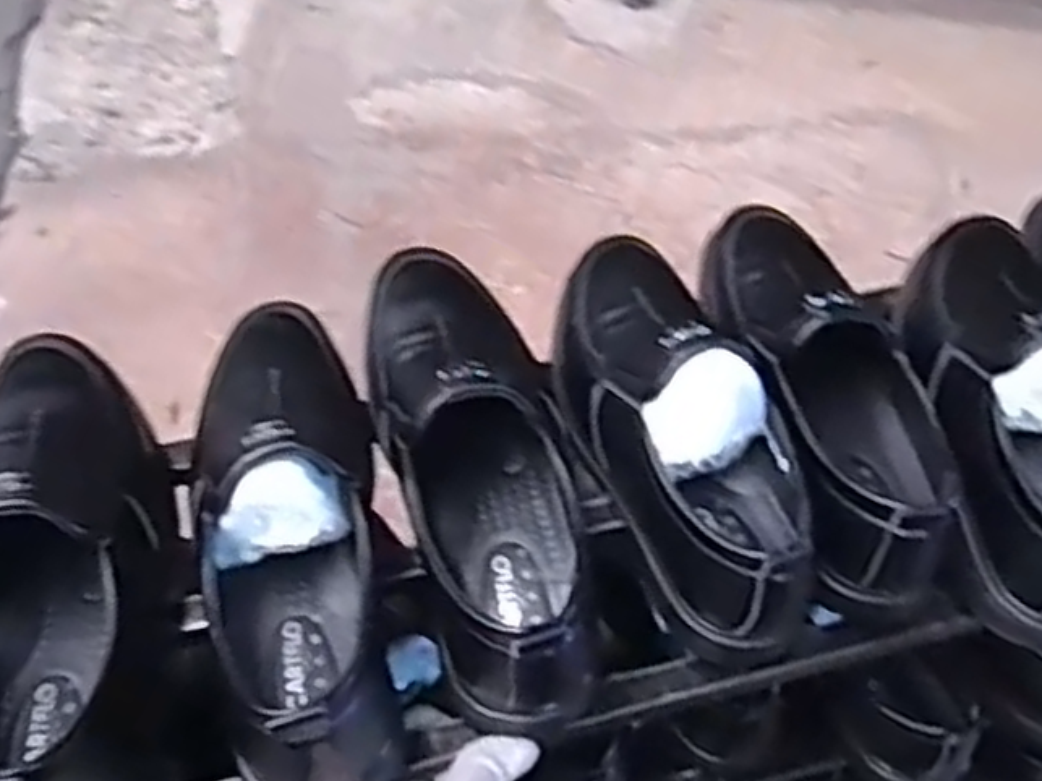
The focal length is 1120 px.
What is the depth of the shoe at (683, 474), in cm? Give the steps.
Opposite edges: (587, 252), (786, 649)
Actual span across the line of sight ≈ 23.9 cm
Span in pixels = sqrt((786 - 587)^2 + (649 - 252)^2) = 444 px
Distance from the camera = focal length * actual span / span in pixels = 1120 * 23.9 / 444 = 60.3 cm
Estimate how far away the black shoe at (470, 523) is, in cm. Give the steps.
Opposite edges: (417, 249), (552, 734)
Actual span across the line of sight ≈ 26.6 cm
Span in pixels = sqrt((552 - 417)^2 + (734 - 249)^2) = 503 px
Distance from the camera = focal length * actual span / span in pixels = 1120 * 26.6 / 503 = 59.2 cm
